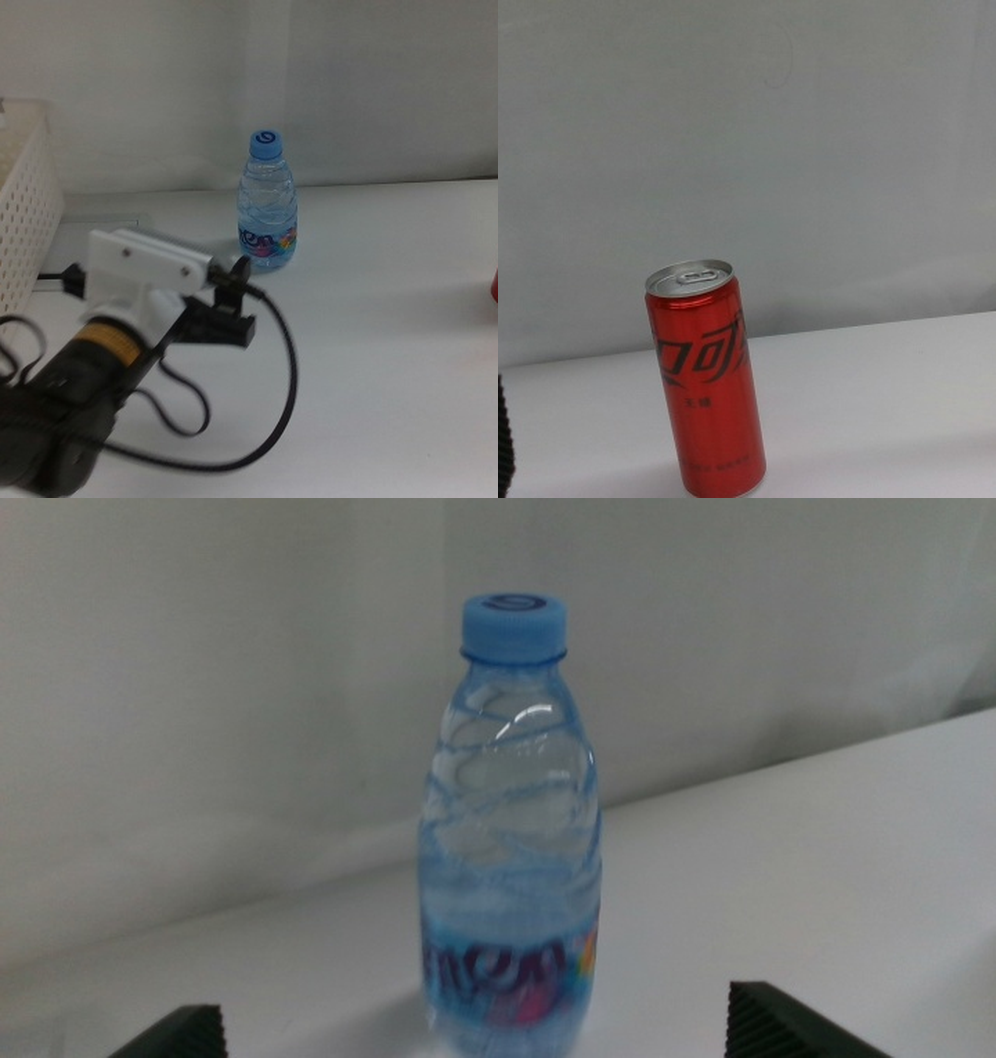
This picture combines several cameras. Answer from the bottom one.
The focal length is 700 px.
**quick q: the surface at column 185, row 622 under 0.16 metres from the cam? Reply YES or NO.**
NO

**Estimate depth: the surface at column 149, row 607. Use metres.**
approx. 0.250 metres

